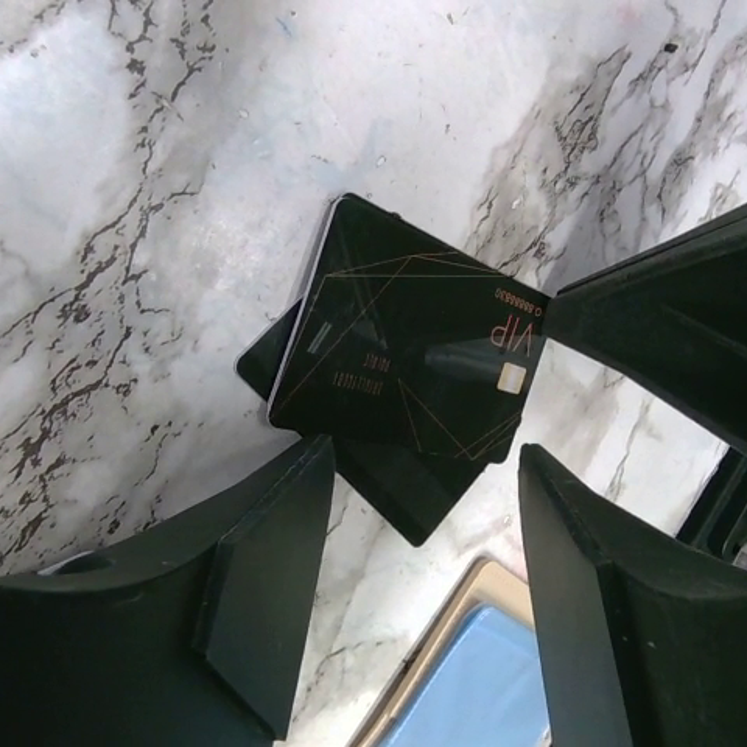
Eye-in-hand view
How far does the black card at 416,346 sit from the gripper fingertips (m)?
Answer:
0.030 meters
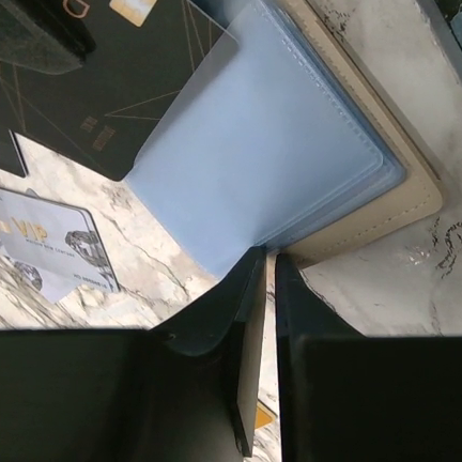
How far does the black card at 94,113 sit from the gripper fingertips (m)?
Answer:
0.075 meters
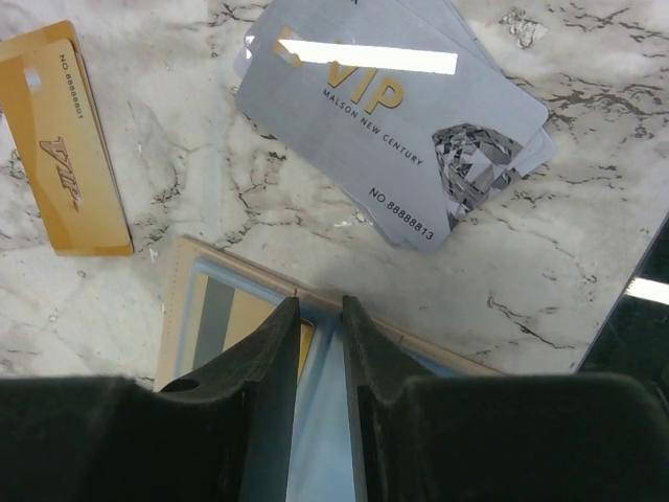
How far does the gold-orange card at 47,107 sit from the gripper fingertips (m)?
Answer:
0.148 meters
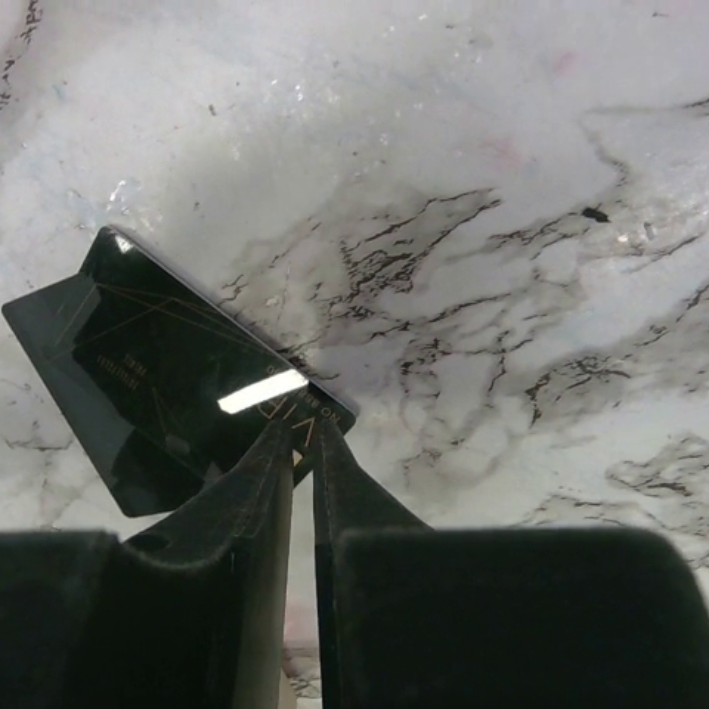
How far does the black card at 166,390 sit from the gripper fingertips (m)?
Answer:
0.052 meters
